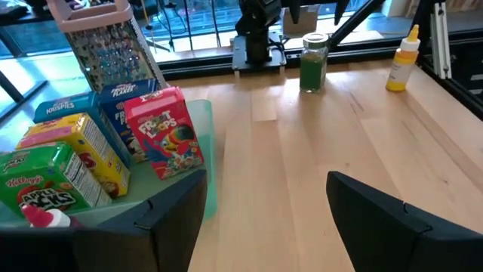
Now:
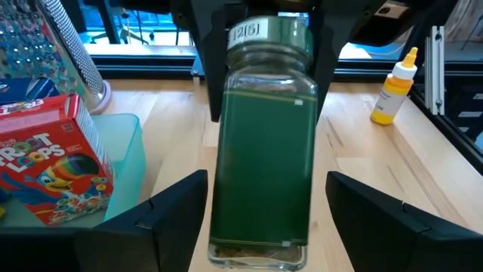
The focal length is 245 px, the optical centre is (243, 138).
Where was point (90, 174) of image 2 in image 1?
[188, 140]
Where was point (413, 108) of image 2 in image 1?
[423, 76]
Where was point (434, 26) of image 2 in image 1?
[436, 3]
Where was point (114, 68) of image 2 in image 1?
[169, 71]
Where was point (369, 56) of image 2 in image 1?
[382, 36]
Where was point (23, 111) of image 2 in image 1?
[153, 98]
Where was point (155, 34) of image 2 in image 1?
[174, 41]
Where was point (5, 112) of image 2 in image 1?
[144, 99]
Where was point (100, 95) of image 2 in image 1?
hidden
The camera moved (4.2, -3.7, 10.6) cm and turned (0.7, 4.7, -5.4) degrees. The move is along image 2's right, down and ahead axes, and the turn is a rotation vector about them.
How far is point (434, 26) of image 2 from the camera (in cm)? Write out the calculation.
Match in image 1: (436, 3)
Lens distortion: small
Corrected for the turn = (436, 3) rotated by (-0.7, -4.7, 5.4) degrees = (415, 31)
Parallax in x = 415 - 434 = -19 px
Pixels from centre = 415 - 243 = 172 px
Depth = (focal length * move right - pixels from centre * move ahead) / parallax = (245 * 4.2 - 172 * 10.6) / (-19) = (1029 - 1823.2) / (-19) = -794.2 / (-19) = 41.8 cm
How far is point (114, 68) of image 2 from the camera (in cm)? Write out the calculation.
Match in image 1: (169, 71)
Lens distortion: small
Corrected for the turn = (169, 71) rotated by (-0.7, -4.7, 5.4) degrees = (154, 65)
Parallax in x = 154 - 114 = 40 px
Pixels from centre = 154 - 243 = -89 px
Depth = (focal length * move right - pixels from centre * move ahead) / parallax = (245 * 4.2 - (-89) * 10.6) / 40 = (1029 - (-943.4)) / 40 = 1972.4 / 40 = 49.3 cm
